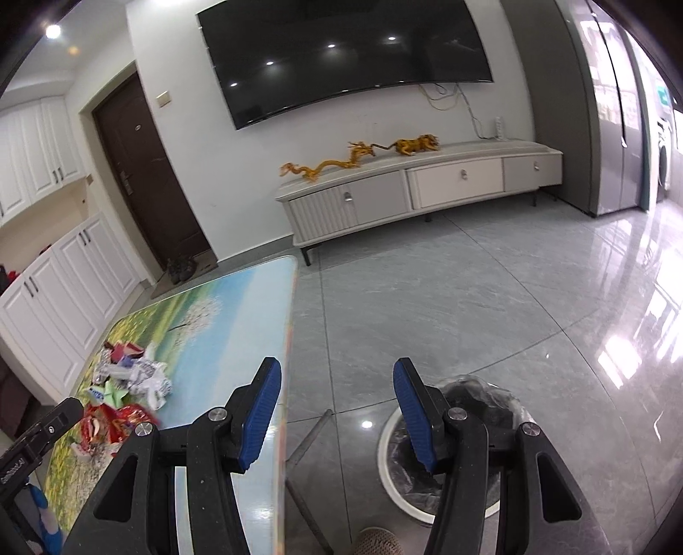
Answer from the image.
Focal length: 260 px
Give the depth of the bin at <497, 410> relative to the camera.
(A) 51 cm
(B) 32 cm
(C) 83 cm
(B) 32 cm
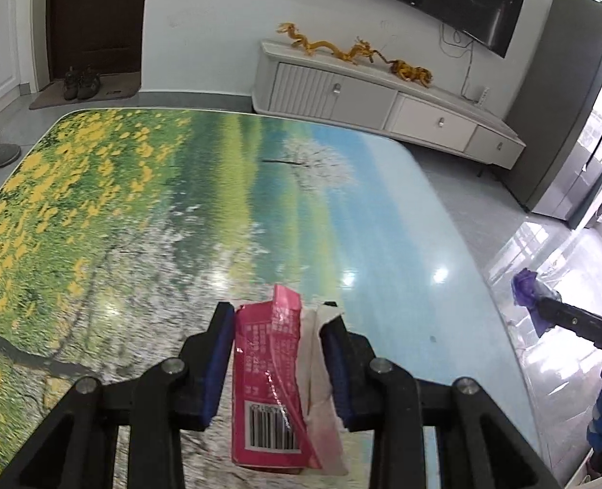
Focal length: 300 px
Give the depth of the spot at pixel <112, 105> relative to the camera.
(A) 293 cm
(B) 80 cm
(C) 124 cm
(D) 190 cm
(C) 124 cm
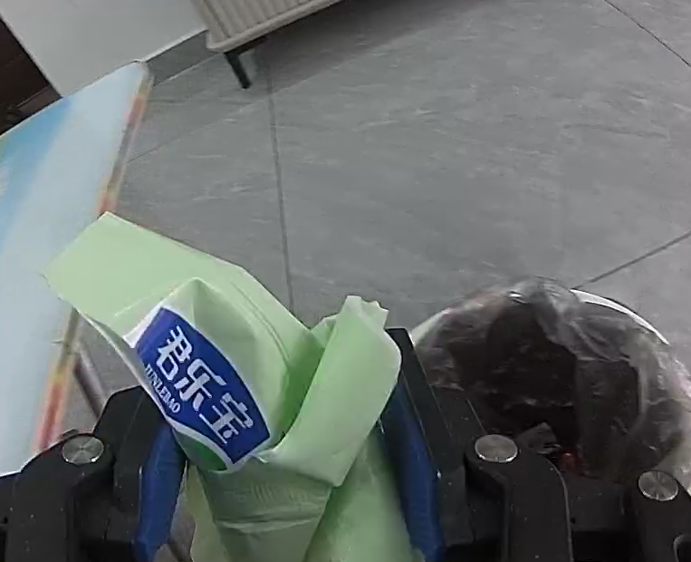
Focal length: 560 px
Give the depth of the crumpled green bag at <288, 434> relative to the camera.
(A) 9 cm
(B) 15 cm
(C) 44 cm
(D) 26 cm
(A) 9 cm
